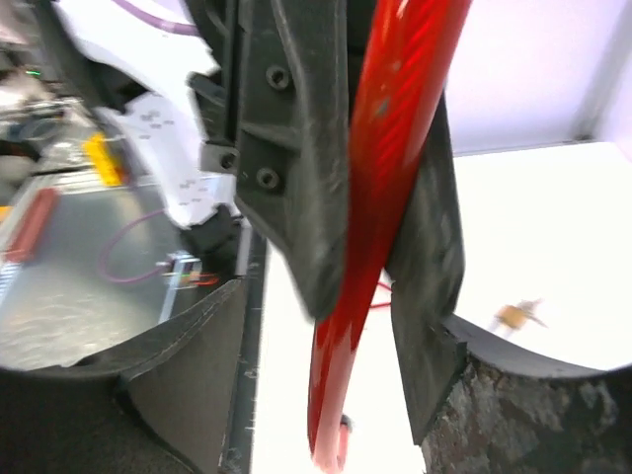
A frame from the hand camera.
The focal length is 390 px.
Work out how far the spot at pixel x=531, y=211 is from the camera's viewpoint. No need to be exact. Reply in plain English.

Somewhere near 69 cm.

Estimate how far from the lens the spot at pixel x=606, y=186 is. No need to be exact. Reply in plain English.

Estimated at 71 cm.

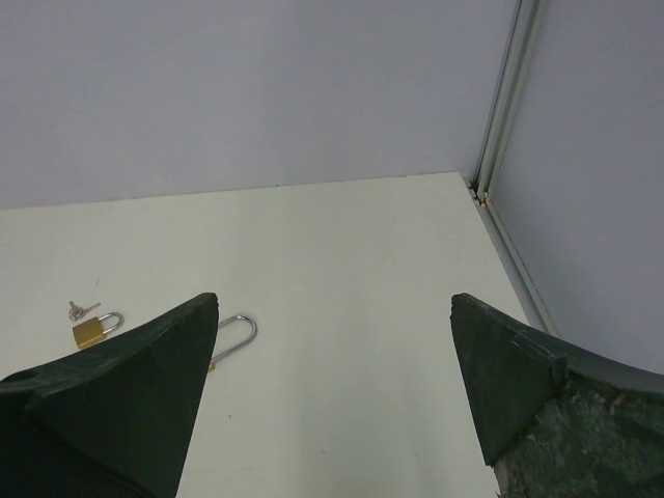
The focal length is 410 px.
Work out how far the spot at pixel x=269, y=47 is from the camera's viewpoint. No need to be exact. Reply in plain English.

Somewhere near 54 cm.

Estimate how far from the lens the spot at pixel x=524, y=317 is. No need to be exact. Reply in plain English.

Estimated at 51 cm.

